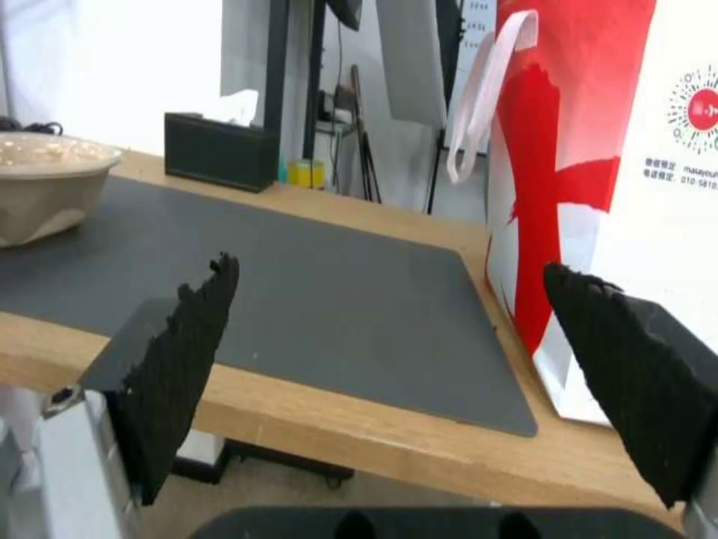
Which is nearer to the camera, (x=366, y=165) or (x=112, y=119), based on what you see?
(x=112, y=119)

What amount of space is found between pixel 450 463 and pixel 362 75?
3.00 metres

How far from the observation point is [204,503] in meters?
1.07

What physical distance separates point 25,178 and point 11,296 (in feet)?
0.29

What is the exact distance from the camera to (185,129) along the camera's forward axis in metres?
0.76

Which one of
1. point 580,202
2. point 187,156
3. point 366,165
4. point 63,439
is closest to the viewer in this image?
point 63,439

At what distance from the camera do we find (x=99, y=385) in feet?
0.23

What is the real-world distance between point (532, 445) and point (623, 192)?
15.9cm

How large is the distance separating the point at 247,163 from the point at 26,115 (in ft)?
1.97

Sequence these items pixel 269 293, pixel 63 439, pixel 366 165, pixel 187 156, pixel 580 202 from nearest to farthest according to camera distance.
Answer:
pixel 63 439
pixel 580 202
pixel 269 293
pixel 187 156
pixel 366 165

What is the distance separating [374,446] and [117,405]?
0.730ft

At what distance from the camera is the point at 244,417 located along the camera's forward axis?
276 millimetres

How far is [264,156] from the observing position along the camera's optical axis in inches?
31.58

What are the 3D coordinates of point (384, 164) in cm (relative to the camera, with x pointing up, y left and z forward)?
(67.5, -21.6, 315.7)

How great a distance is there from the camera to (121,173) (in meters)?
0.73

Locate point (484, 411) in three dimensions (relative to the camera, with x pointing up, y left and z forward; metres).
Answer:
(-0.093, -0.107, 0.312)

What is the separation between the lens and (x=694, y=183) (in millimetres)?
250

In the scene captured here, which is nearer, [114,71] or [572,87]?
[572,87]

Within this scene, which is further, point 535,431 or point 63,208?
point 63,208

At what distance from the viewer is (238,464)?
3.935 feet

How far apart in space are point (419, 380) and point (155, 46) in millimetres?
862

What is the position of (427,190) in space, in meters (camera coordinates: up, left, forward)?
(0.503, -0.584, 3.142)

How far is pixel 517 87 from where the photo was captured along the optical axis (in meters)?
0.34
